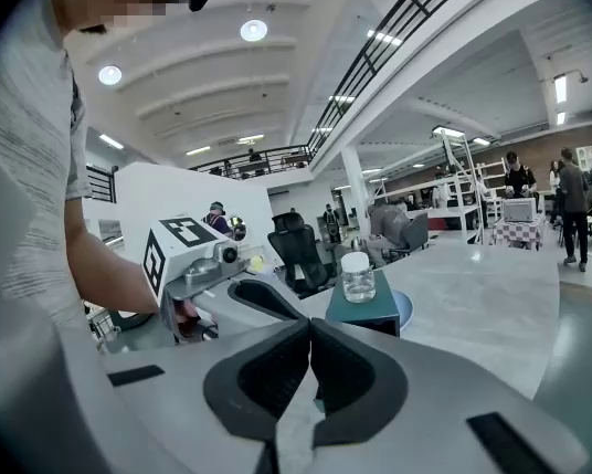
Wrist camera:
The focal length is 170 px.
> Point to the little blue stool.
I don't see a little blue stool.
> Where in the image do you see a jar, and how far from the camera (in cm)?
(359, 277), 36 cm
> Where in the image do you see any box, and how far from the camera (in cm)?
(362, 311), 33 cm
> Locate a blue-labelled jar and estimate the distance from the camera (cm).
I can't answer that: there isn't a blue-labelled jar in the photo.
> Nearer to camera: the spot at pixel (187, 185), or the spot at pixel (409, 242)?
the spot at pixel (409, 242)
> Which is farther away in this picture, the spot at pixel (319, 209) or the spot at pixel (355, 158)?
the spot at pixel (319, 209)
